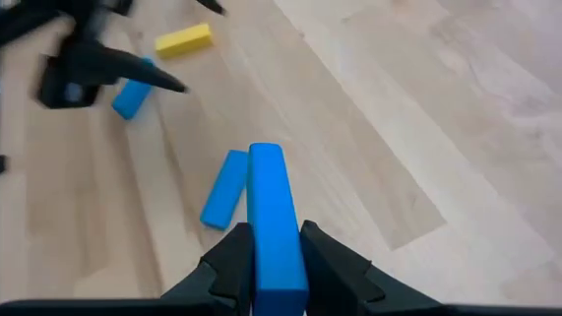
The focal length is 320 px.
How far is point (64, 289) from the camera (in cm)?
30.8
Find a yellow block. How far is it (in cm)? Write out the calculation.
Position in the image: (182, 39)
Edge pixels: (155, 50), (212, 33)
Size in the image = √((212 - 155)² + (50 - 33)²) = 59 px
Physical size ≈ 7.6 cm
Depth = focal length · physical size / size in the image = 320 · 7.6 / 59 = 41.2 cm
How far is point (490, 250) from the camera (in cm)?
23.2
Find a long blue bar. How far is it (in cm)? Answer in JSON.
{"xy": [271, 221], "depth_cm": 10.3}
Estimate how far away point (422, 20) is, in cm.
33.7
